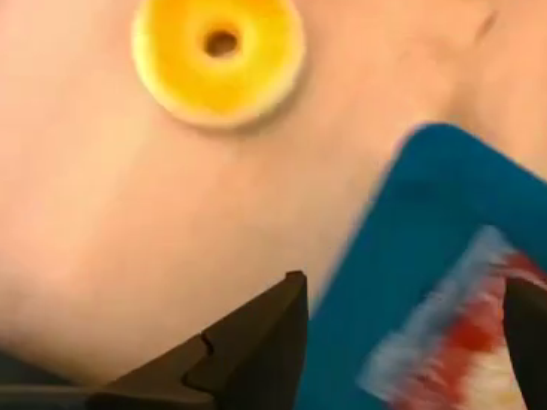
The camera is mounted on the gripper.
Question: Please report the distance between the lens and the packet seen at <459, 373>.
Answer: About 243 mm.

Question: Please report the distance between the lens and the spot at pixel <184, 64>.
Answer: About 247 mm.

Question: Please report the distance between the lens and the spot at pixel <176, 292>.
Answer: About 264 mm.

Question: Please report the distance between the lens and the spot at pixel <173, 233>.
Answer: About 266 mm.

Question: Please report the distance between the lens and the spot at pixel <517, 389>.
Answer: About 240 mm.

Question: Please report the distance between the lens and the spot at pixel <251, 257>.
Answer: About 263 mm.

